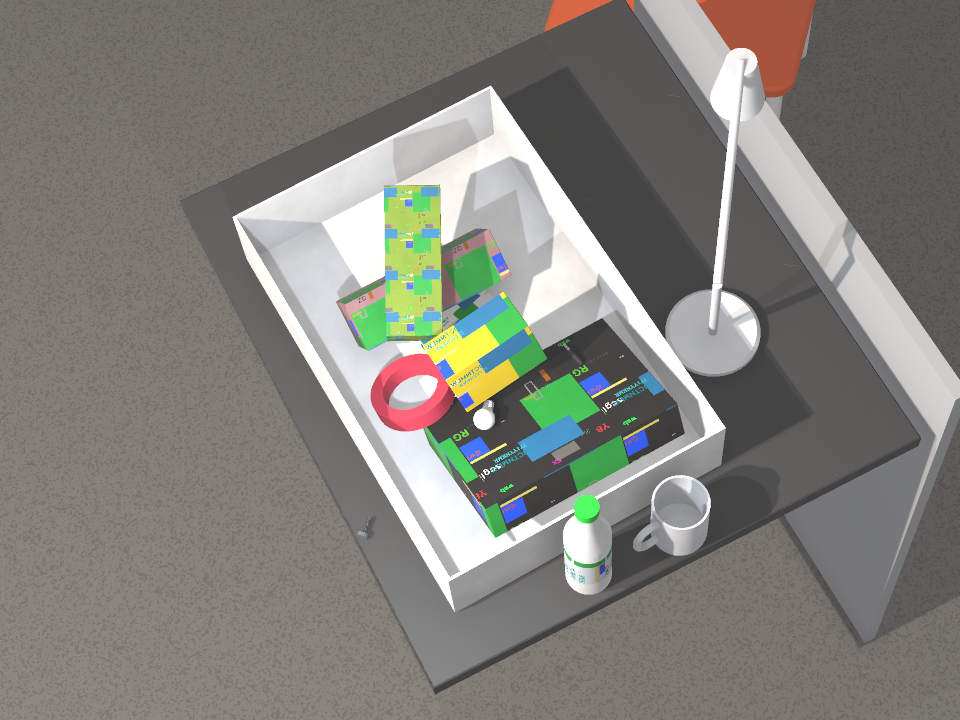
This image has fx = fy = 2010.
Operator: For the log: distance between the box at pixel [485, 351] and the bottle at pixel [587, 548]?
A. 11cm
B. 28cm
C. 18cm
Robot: B
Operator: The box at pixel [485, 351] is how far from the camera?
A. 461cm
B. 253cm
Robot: B
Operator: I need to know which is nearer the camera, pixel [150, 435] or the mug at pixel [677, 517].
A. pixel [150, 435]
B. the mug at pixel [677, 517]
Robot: B
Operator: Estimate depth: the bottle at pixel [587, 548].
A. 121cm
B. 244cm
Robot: B
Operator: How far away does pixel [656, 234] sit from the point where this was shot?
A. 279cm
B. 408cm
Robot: A
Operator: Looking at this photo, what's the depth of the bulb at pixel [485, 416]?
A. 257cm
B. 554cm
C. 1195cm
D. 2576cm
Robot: A
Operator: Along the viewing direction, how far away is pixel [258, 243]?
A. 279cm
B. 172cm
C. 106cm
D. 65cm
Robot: A
